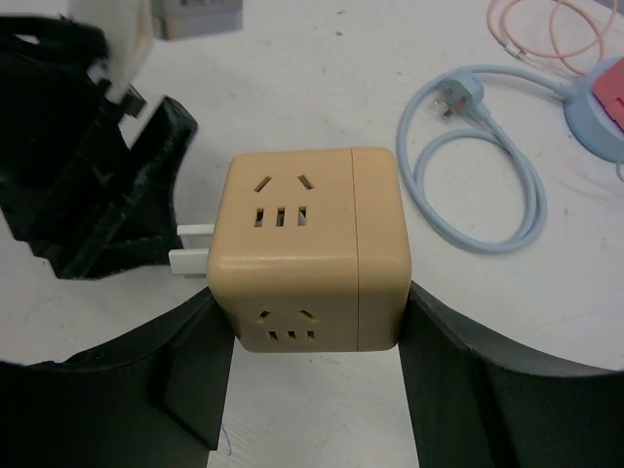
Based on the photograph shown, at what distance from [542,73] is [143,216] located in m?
0.407

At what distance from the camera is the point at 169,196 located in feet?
0.655

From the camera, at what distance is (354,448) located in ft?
0.895

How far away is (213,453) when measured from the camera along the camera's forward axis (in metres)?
0.261

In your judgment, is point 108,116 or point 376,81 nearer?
point 108,116

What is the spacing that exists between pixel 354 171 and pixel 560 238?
30.0cm

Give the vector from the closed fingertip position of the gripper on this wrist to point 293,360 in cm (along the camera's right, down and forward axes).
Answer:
(-1.8, 7.1, 13.6)

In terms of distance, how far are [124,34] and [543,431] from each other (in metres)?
0.174

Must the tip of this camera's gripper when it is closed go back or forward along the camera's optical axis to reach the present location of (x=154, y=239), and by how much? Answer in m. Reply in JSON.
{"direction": "forward", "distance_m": 0.066}

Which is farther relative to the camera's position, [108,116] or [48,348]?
[48,348]

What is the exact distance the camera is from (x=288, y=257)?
10.2 cm

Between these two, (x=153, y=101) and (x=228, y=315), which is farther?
(x=153, y=101)

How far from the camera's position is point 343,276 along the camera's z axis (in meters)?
0.101

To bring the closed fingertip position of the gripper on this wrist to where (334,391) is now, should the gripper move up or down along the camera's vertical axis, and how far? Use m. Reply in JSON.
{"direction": "down", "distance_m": 0.094}

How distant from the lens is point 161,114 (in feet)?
0.554

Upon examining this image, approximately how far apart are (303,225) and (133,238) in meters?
0.133

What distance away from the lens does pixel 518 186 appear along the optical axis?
13.76 inches

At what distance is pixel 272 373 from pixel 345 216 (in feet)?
0.672

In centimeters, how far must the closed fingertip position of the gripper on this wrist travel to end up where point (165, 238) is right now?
11.6

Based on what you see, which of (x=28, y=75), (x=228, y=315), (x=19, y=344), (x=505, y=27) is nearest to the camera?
(x=228, y=315)

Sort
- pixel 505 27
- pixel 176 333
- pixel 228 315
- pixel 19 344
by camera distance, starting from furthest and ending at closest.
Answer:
1. pixel 505 27
2. pixel 19 344
3. pixel 228 315
4. pixel 176 333

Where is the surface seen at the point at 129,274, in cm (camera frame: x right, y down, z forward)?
(-14.4, 2.6, 28.8)

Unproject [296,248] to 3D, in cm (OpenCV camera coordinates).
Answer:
(-0.6, 0.2, 10.4)

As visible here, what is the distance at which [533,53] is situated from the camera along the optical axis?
0.391 meters

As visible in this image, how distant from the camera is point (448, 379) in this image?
0.086m

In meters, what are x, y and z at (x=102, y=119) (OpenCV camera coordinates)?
(-0.089, -0.050, 0.156)

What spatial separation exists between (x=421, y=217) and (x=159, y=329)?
273mm
